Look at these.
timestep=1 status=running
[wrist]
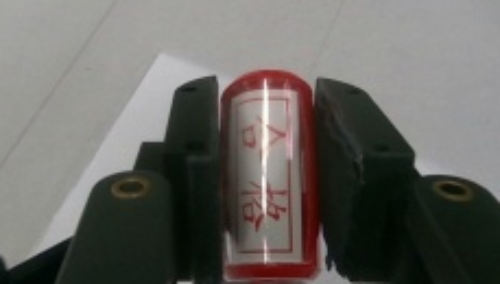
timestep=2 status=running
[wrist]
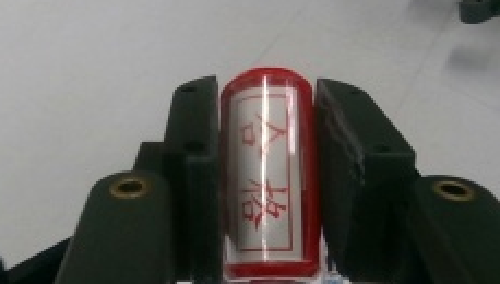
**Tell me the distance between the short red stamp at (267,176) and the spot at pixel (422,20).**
0.296 m

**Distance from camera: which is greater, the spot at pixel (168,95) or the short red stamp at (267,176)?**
the spot at pixel (168,95)

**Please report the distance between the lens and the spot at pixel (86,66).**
0.289 m

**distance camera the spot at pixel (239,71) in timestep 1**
0.200 m

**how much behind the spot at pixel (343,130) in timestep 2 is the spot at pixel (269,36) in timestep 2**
0.232 m

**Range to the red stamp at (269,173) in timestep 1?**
0.102 m

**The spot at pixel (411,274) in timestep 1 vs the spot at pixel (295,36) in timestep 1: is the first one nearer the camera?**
yes

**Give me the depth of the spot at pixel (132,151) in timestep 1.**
0.179 m

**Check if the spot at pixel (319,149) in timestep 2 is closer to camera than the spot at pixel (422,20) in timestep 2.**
yes

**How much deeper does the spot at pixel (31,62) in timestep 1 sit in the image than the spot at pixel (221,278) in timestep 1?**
0.103 m

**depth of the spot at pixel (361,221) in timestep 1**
0.086 m

